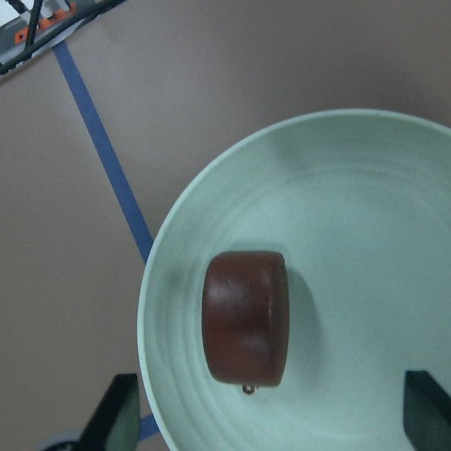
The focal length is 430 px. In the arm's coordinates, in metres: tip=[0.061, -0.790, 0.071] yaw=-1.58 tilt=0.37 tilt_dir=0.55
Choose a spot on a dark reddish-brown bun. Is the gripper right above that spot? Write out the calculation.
Dark reddish-brown bun: pixel (246, 318)
Spot straight below the gripper: (277, 372)
Gap right in the picture ≈ -0.011 m
Gap up in the picture ≈ 0.024 m
Picture right, in the arm's axes = (cos(yaw), sin(yaw)) = (cos(-1.58), sin(-1.58)) = (-0.009, -1.000)
Picture up, in the arm's axes = (-sin(yaw), cos(yaw)) = (1.000, -0.009)
Move = gap right × picture right + gap up × picture up = -0.011 × (-0.009, -1.000) + 0.024 × (1.000, -0.009) = (0.024, 0.011) m
Target = tip + move = (0.061, -0.790) + (0.024, 0.011) = (0.085, -0.779) m
Length of the move = √(0.024² + 0.011²) = 0.026 m
Lined up (within 0.02 m)? 0.026 ≥ 0.02, so no
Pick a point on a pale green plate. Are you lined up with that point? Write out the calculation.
Pale green plate: pixel (382, 243)
Spot straight below the gripper: (277, 372)
Gap right in the picture ≈ 0.052 m
Gap up in the picture ≈ 0.059 m
Picture right, in the arm's axes = (cos(yaw), sin(yaw)) = (cos(-1.58), sin(-1.58)) = (-0.009, -1.000)
Picture up, in the arm's axes = (-sin(yaw), cos(yaw)) = (1.000, -0.009)
Move = gap right × picture right + gap up × picture up = 0.052 × (-0.009, -1.000) + 0.059 × (1.000, -0.009) = (0.059, -0.053) m
Target = tip + move = (0.061, -0.790) + (0.059, -0.053) = (0.120, -0.843) m
Length of the move = √(0.059² + (-0.053)²) = 0.079 m
Lined up (within 0.02 m)? 0.079 ≥ 0.02, so no
